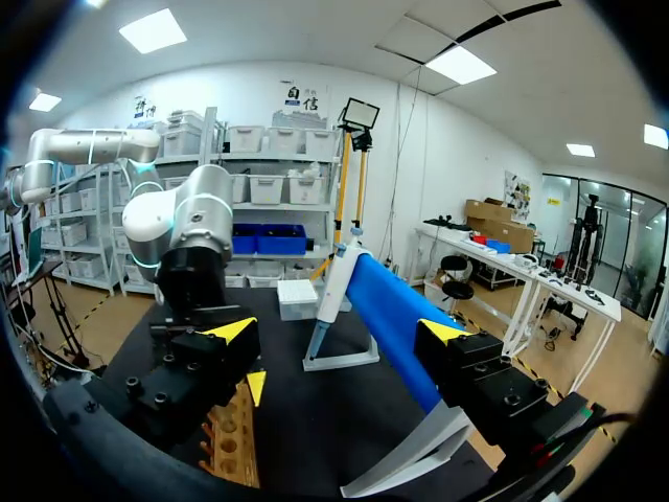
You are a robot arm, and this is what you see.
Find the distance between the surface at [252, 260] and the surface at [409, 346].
2.12 metres.

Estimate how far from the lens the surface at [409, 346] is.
0.17 metres.

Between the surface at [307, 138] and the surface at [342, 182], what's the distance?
0.49 metres.

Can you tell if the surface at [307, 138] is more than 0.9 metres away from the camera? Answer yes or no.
Yes.

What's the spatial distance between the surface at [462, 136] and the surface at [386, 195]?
1.67 metres.

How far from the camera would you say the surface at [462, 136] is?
2.66 metres.

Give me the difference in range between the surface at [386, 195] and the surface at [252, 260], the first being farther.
0.48 metres.

